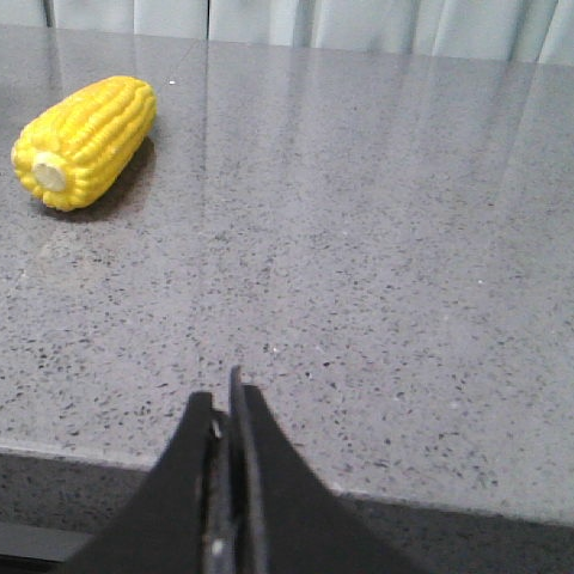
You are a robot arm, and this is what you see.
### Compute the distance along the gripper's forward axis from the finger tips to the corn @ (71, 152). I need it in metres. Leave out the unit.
0.195

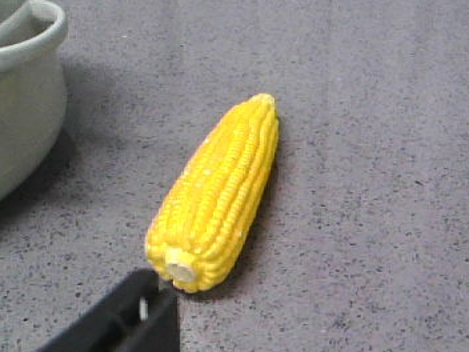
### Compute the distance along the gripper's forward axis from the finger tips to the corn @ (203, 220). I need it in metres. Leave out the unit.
0.214

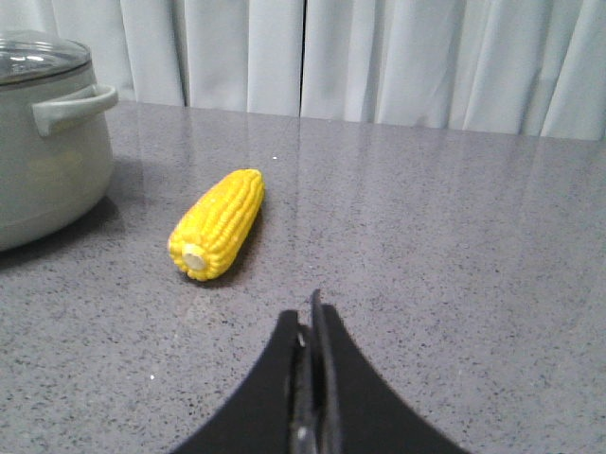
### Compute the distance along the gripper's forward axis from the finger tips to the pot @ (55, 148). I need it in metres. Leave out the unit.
0.259

